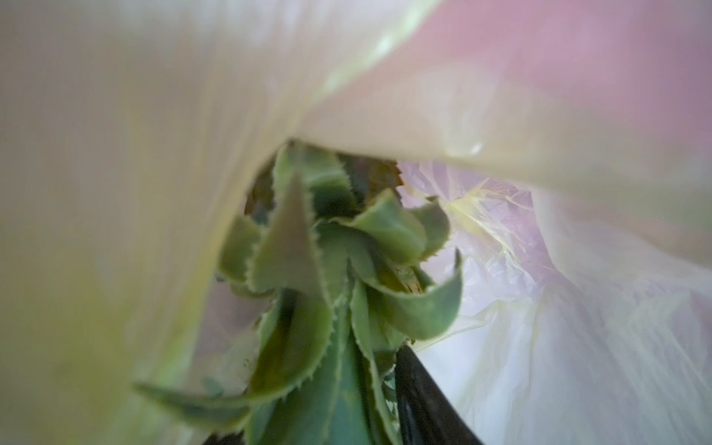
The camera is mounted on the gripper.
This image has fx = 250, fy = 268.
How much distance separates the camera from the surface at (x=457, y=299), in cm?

approx. 7 cm

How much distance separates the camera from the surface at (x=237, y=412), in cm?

approx. 6 cm

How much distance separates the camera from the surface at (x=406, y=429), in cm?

approx. 7 cm

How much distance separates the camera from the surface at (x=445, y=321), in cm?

approx. 7 cm

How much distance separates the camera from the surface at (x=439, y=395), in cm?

approx. 7 cm

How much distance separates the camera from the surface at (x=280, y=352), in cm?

approx. 6 cm

